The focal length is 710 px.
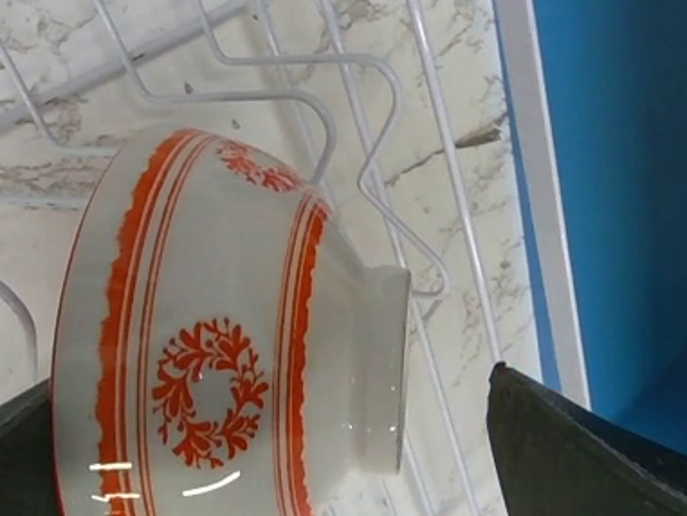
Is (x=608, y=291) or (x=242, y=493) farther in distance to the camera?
(x=608, y=291)

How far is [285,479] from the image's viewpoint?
134mm

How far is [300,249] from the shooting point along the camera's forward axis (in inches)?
5.53

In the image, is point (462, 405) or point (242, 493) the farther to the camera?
point (462, 405)

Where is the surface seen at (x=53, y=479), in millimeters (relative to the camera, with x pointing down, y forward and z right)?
(40, 122, -52)

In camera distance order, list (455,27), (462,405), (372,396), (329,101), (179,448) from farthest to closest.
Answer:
(462,405) → (455,27) → (329,101) → (372,396) → (179,448)

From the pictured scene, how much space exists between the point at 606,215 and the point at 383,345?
29.1 cm

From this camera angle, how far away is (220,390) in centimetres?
12.5

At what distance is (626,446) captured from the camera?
3.99 inches

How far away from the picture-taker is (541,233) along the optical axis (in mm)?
210

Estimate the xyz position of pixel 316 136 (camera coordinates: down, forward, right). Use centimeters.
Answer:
(-4.9, 28.5, -1.1)

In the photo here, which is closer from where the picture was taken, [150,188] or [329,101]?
[150,188]

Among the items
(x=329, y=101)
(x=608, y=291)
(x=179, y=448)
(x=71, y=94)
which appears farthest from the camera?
(x=608, y=291)

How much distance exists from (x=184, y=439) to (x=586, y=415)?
0.068m

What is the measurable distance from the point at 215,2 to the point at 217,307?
0.507ft

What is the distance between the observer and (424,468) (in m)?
0.385

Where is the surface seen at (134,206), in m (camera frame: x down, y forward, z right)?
(-0.009, 0.129, -0.039)

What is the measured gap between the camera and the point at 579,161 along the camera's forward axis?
37.4 centimetres

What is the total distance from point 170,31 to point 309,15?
57 millimetres

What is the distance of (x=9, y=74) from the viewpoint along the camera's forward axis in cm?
21.0

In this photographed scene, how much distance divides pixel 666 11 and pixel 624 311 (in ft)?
0.558

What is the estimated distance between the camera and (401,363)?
14.7 cm
